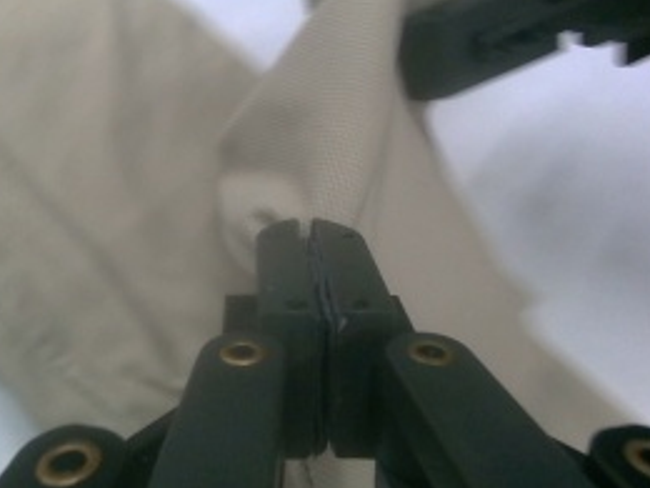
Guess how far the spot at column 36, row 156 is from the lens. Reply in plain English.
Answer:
The z-distance from the camera to the spot at column 36, row 156 is 19 centimeters.
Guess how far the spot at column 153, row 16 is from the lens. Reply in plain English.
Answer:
The z-distance from the camera to the spot at column 153, row 16 is 25 centimeters.
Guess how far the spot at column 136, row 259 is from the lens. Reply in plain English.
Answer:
The z-distance from the camera to the spot at column 136, row 259 is 18 centimeters.
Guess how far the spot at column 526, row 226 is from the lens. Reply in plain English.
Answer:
The z-distance from the camera to the spot at column 526, row 226 is 25 centimeters.
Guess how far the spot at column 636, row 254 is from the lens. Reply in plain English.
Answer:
The z-distance from the camera to the spot at column 636, row 254 is 26 centimeters.
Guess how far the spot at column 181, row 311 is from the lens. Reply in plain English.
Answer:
The z-distance from the camera to the spot at column 181, row 311 is 17 centimeters.
